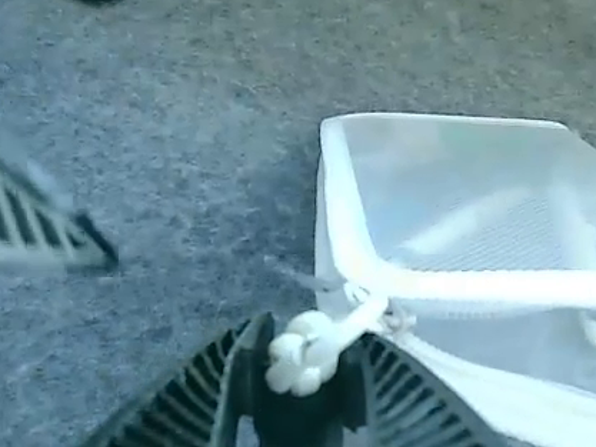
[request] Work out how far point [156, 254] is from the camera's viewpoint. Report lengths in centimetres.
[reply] 27.9 centimetres
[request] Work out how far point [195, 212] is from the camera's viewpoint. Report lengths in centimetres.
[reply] 29.4 centimetres
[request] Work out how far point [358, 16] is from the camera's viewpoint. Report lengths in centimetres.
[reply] 39.5 centimetres
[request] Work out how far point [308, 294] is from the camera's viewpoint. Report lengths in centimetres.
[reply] 27.2 centimetres
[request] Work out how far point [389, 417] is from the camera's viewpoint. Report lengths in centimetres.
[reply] 9.8 centimetres
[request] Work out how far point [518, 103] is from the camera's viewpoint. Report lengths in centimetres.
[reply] 36.0 centimetres
